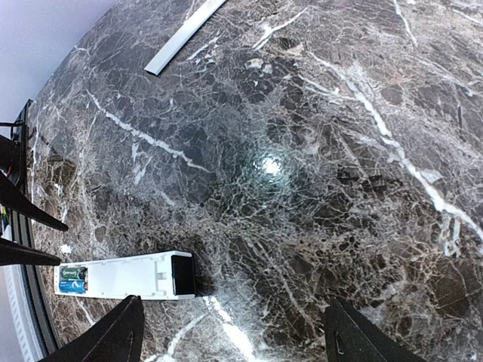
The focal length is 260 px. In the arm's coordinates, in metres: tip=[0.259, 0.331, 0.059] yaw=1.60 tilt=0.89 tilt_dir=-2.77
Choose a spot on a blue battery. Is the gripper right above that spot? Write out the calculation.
Blue battery: pixel (78, 286)
Going straight down, the gripper lands at: (269, 301)
Error right in the image ≈ -0.152 m
Error up in the image ≈ -0.003 m
Image right, in the arm's axes = (cos(yaw), sin(yaw)) = (cos(1.60), sin(1.60)) = (-0.029, 1.000)
Image up, in the arm's axes = (-sin(yaw), cos(yaw)) = (-1.000, -0.029)
Move = error right × image right + error up × image up = -0.152 × (-0.029, 1.000) + (-0.003) × (-1.000, -0.029) = (0.007, -0.152) m
Goal = tip + move = (0.259, 0.331) + (0.007, -0.152) = (0.266, 0.179) m
Distance to move = √(0.007² + (-0.152)²) = 0.152 m
Lined up (within 0.02 m)? 0.152 ≥ 0.02, so no
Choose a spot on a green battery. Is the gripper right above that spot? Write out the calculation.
Green battery: pixel (68, 273)
Going straight down, the gripper lands at: (269, 301)
Error right in the image ≈ -0.169 m
Error up in the image ≈ 0.008 m
Image right, in the arm's axes = (cos(yaw), sin(yaw)) = (cos(1.60), sin(1.60)) = (-0.029, 1.000)
Image up, in the arm's axes = (-sin(yaw), cos(yaw)) = (-1.000, -0.029)
Move = error right × image right + error up × image up = -0.169 × (-0.029, 1.000) + 0.008 × (-1.000, -0.029) = (-0.003, -0.169) m
Goal = tip + move = (0.259, 0.331) + (-0.003, -0.169) = (0.256, 0.162) m
Distance to move = √((-0.003)² + (-0.169)²) = 0.169 m
Lined up (within 0.02 m)? 0.169 ≥ 0.02, so no
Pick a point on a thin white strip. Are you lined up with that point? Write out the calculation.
Thin white strip: pixel (168, 48)
Going straight down, the gripper lands at: (269, 301)
Error right in the image ≈ -0.097 m
Error up in the image ≈ 0.245 m
Image right, in the arm's axes = (cos(yaw), sin(yaw)) = (cos(1.60), sin(1.60)) = (-0.029, 1.000)
Image up, in the arm's axes = (-sin(yaw), cos(yaw)) = (-1.000, -0.029)
Move = error right × image right + error up × image up = -0.097 × (-0.029, 1.000) + 0.245 × (-1.000, -0.029) = (-0.242, -0.104) m
Goal = tip + move = (0.259, 0.331) + (-0.242, -0.104) = (0.017, 0.227) m
Distance to move = √((-0.242)² + (-0.104)²) = 0.263 m
Lined up (within 0.02 m)? 0.263 ≥ 0.02, so no
